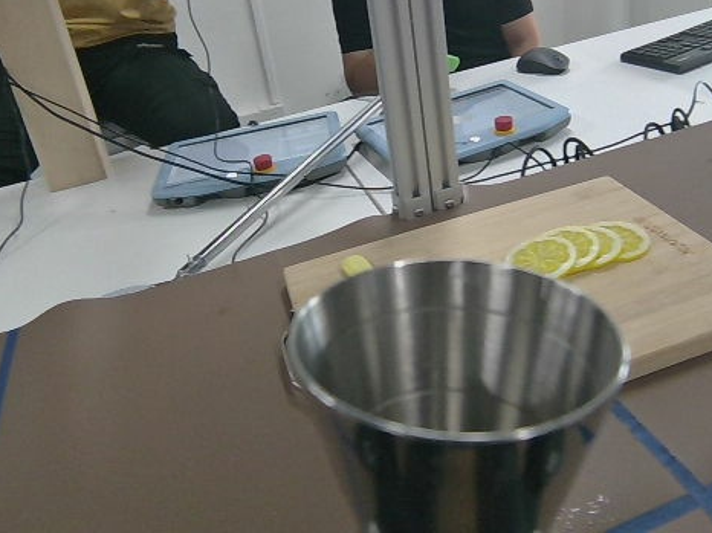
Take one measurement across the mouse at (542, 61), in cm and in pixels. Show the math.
True size ≈ 9.6 cm
Edge pixels: (518, 61), (569, 61)
Size in pixels = 569 - 518 = 51 px
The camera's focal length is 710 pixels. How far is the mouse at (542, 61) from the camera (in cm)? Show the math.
Distance from the camera = focal length × true size / size in pixels = 710 × 9.6 / 51 = 133.6 cm
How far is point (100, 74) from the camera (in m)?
1.54
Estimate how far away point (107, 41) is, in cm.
156.0
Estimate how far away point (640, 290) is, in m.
0.53
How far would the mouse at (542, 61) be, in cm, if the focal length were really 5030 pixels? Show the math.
Distance from the camera = focal length × true size / size in pixels = 5030 × 9.6 / 51 = 946.8 cm
